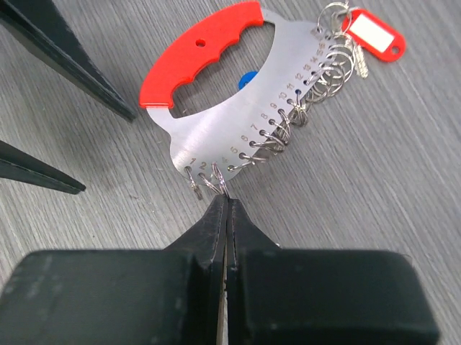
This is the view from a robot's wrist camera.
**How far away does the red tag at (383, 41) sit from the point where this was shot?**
0.200 meters

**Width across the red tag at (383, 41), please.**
0.024 meters

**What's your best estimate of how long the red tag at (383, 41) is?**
0.049 meters

